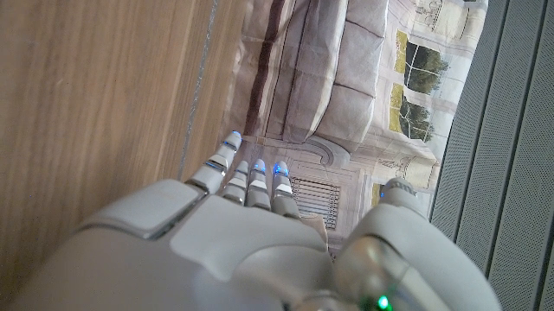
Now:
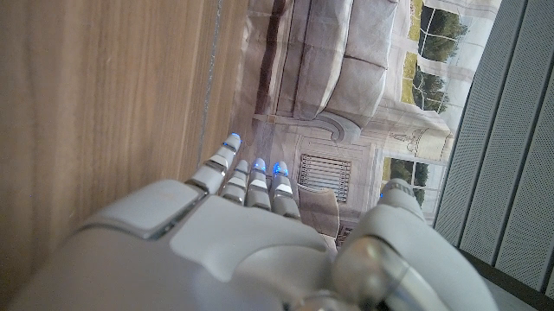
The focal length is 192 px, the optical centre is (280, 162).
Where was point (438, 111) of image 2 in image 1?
[424, 139]
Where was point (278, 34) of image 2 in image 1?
[270, 58]
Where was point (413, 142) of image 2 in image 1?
[401, 170]
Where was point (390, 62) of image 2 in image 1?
[378, 92]
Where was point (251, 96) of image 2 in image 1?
[240, 117]
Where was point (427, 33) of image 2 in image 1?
[412, 66]
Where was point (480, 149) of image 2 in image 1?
[464, 176]
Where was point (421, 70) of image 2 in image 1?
[408, 100]
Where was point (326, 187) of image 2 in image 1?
[315, 212]
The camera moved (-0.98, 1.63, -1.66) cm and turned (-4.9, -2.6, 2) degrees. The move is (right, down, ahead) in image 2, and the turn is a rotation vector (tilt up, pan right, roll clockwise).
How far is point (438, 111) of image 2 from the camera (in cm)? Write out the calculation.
In image 1: (424, 139)
Lens distortion: small
With the camera's turn undone = (424, 139) rotated by (4.9, 2.6, -2) degrees = (439, 115)
Parallax in y = 115 − 111 = 4 px, too small to triangulate
Depth ≈ 70.0 cm
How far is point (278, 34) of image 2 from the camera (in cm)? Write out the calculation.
In image 1: (270, 58)
Lens distortion: small, but non-square pixels can throw off triangulation
Depth ≈ 57.2 cm
